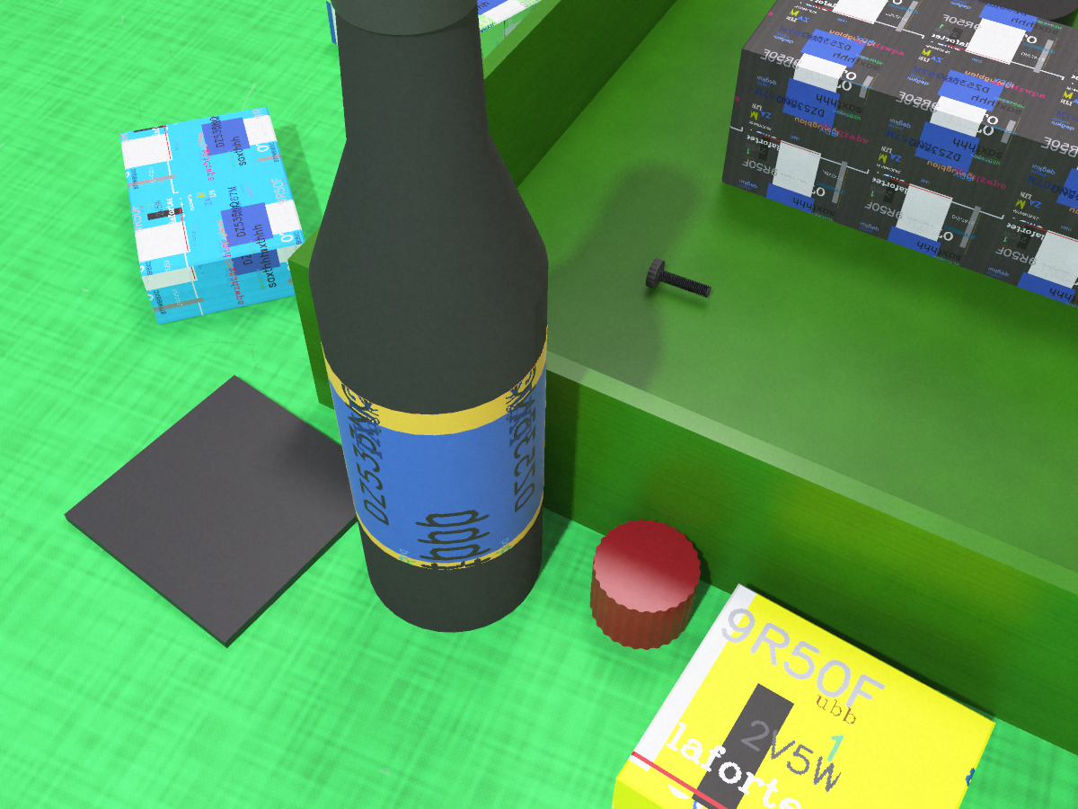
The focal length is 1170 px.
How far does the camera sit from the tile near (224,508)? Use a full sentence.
The range from the camera to the tile near (224,508) is 16.1 inches.
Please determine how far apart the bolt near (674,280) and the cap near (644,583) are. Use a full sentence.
From the bolt near (674,280) to the cap near (644,583) it is 5.9 inches.
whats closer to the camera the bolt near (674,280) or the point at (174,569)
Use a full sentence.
Of the point at (174,569) and the bolt near (674,280), the one nearer the lens is the point at (174,569).
